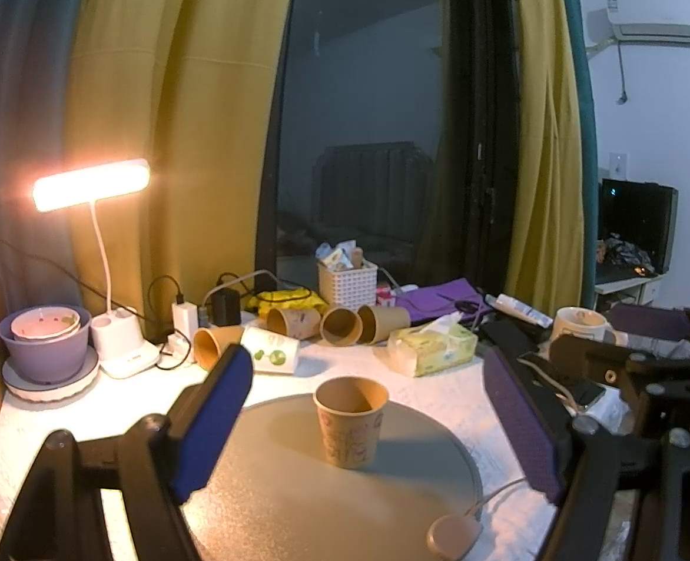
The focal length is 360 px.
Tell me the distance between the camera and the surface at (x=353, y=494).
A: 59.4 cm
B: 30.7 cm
B
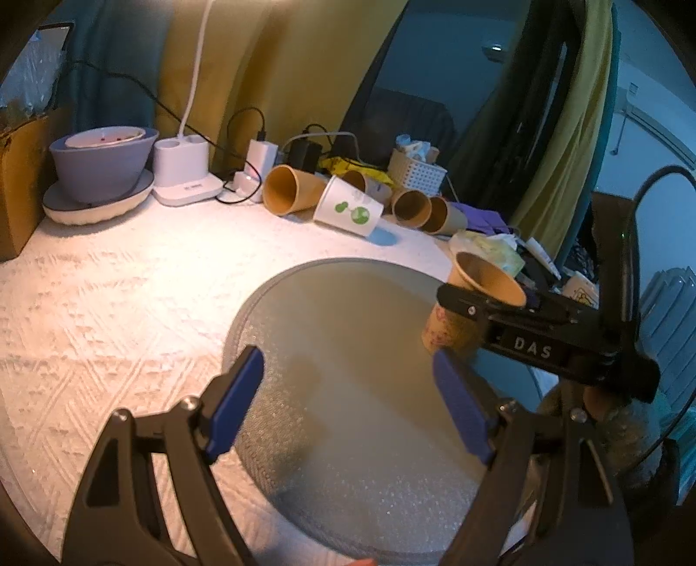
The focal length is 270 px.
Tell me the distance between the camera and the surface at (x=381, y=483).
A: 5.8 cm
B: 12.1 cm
B
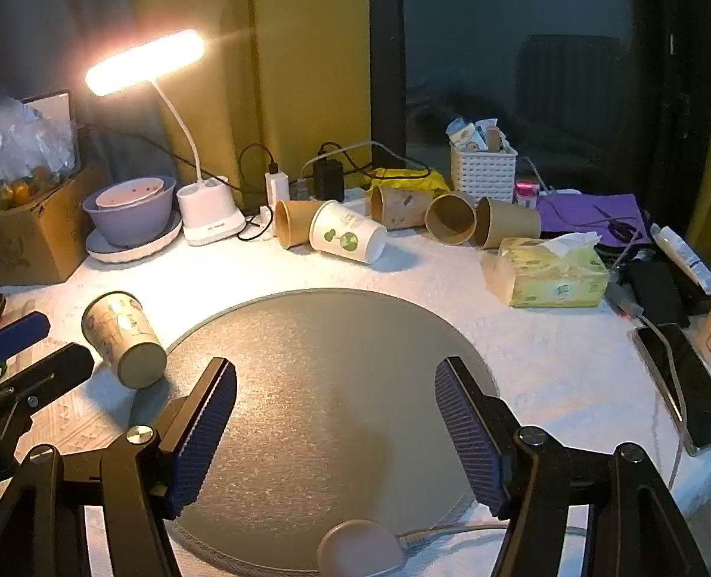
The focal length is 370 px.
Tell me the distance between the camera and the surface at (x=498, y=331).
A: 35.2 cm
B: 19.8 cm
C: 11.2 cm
A
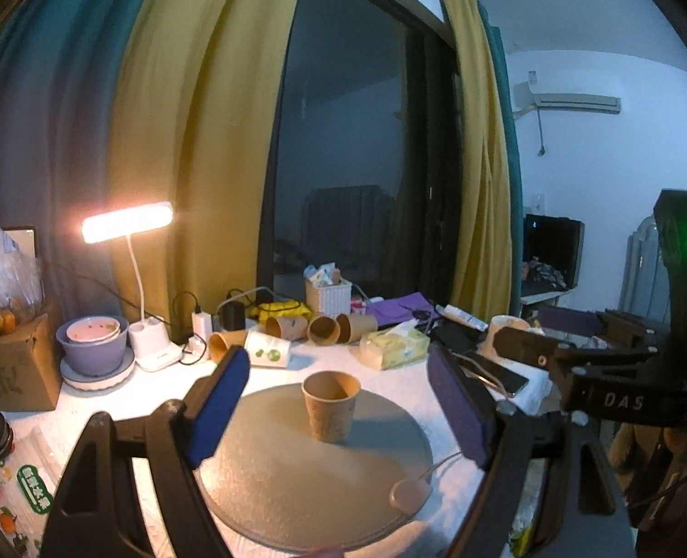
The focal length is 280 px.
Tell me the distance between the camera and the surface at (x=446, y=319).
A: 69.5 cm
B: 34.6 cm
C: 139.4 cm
A
